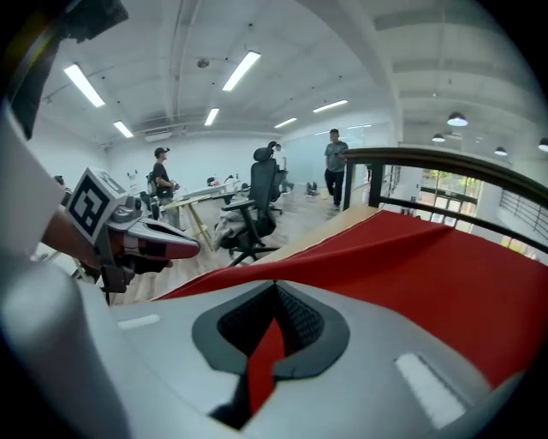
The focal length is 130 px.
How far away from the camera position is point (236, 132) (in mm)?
5139

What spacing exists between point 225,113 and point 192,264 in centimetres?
570.0

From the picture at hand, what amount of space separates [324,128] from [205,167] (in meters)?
5.291

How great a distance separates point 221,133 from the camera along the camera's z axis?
4809 millimetres

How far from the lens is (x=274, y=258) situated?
277 mm

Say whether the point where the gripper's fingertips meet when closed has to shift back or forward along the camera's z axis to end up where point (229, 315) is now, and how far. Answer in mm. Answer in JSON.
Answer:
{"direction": "back", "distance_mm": 42}

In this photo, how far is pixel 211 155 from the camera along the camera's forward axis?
4881 mm

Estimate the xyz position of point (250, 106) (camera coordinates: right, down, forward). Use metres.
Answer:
(-0.969, -4.483, 4.169)

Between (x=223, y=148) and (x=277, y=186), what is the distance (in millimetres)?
4131

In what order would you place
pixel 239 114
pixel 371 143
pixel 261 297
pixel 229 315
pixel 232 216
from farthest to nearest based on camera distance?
pixel 239 114 → pixel 371 143 → pixel 232 216 → pixel 261 297 → pixel 229 315

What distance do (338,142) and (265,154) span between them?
2303 mm

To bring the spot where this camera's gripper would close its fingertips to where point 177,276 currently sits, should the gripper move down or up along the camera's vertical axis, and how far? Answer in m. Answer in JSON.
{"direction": "down", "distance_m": 0.633}

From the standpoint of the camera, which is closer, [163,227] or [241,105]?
[163,227]

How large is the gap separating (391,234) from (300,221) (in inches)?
89.20

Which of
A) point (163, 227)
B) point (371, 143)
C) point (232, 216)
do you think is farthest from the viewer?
point (371, 143)

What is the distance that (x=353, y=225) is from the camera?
36.4 centimetres

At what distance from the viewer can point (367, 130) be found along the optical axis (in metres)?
3.647

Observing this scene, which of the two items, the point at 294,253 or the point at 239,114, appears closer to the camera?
the point at 294,253

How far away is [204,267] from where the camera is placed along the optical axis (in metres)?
1.425

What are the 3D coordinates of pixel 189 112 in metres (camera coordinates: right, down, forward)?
(-3.124, -3.912, 3.444)

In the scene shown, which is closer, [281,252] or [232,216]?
[281,252]

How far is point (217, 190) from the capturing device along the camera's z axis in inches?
93.95

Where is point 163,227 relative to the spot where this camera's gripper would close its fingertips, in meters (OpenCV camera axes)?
(-0.181, -0.039, 0.072)

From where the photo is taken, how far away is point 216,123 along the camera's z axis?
450.8cm

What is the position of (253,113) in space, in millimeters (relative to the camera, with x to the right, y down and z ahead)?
(-954, -4632, 4726)

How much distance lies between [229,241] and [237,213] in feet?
0.769

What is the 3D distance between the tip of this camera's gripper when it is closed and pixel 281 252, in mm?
190
